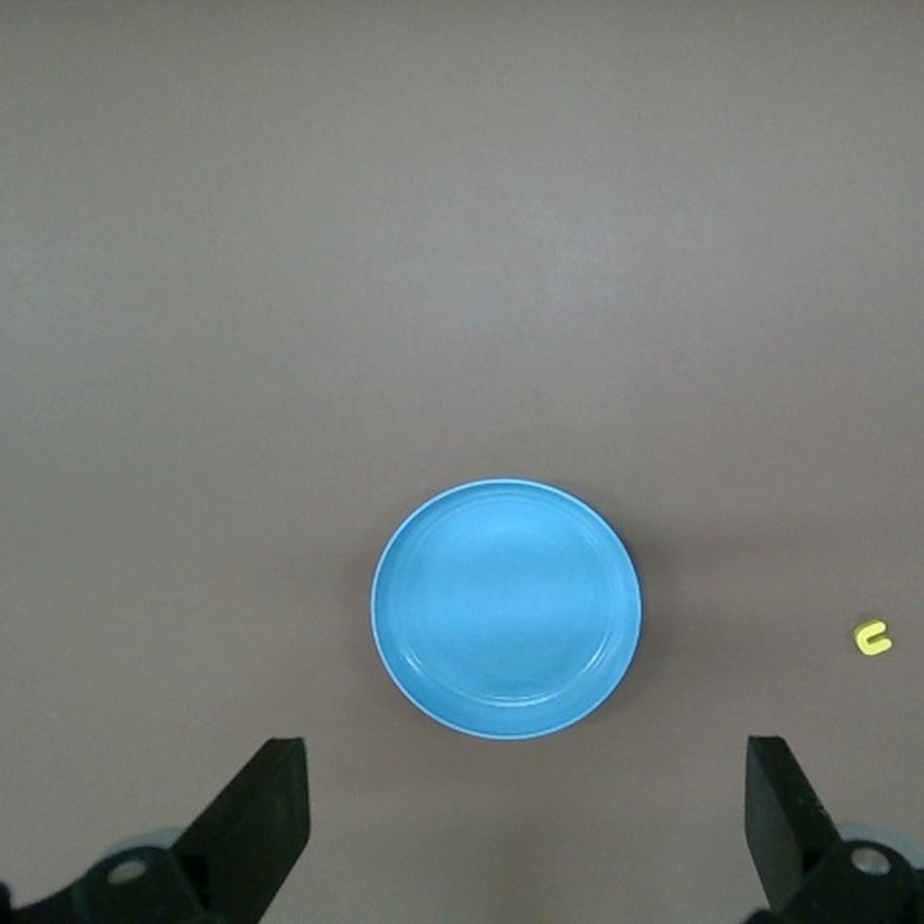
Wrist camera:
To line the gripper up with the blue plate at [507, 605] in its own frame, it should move 4.2cm left and 7.5cm down.
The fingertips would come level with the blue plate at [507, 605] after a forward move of 39.6cm.
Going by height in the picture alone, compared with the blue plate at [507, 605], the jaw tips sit lower.
